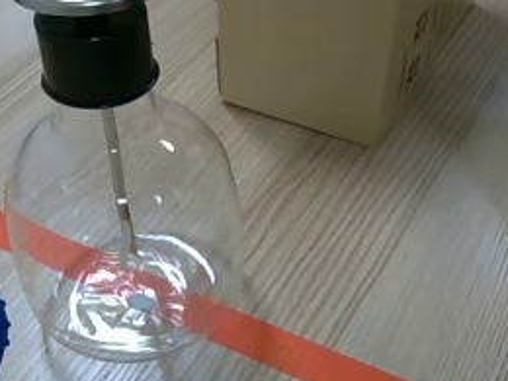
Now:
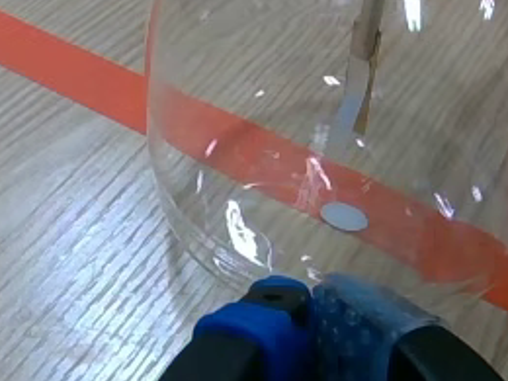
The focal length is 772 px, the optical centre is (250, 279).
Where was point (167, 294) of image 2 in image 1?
[38, 353]
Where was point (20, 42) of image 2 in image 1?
out of view
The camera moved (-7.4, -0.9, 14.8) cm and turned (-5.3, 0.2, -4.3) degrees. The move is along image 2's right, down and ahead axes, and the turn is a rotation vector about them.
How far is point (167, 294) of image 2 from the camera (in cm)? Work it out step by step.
In image 1: (38, 353)
Lens distortion: small
Without the rotation = (38, 353) rotated by (5.3, -0.2, 4.3) degrees = (34, 265)
Parallax in x = 34 − 167 = -133 px
Pixels from centre = 34 − 250 = -216 px
Depth = (focal length × move right − pixels from centre × move ahead) ÷ parallax = (772 × (-7.4) − (-216) × 14.8) ÷ (-133) = (-5712.8 − (-3196.8)) ÷ (-133) = -2516 ÷ (-133) = 18.9 cm
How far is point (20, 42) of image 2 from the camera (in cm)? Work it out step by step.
In image 1: out of view, so can't triangulate
Estimated depth ≈ 23.8 cm
